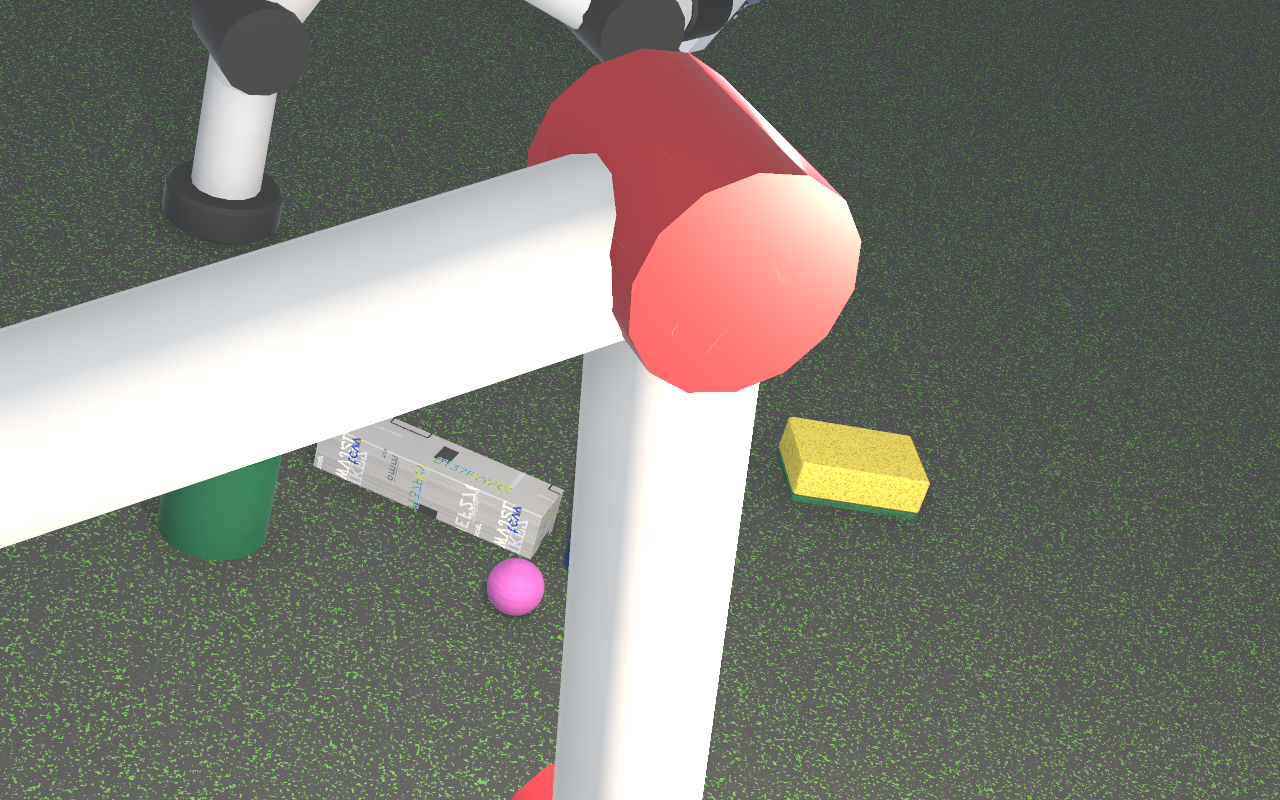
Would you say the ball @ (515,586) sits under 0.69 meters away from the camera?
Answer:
No
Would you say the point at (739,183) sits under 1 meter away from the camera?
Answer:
Yes
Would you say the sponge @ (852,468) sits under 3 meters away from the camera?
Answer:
Yes
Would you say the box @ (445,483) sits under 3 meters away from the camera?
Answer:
Yes
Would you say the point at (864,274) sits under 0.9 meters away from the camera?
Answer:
No
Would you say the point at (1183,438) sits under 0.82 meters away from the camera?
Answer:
No
